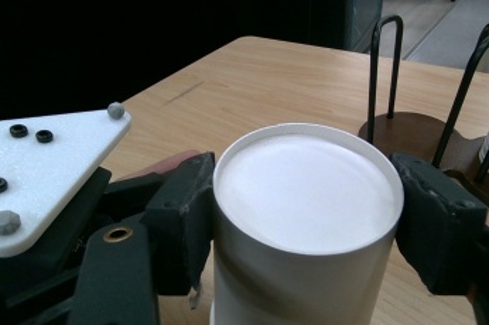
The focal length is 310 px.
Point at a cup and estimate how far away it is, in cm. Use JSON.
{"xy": [307, 184], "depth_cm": 8.8}
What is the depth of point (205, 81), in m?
0.511
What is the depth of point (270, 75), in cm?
50.1
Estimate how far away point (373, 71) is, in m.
0.268
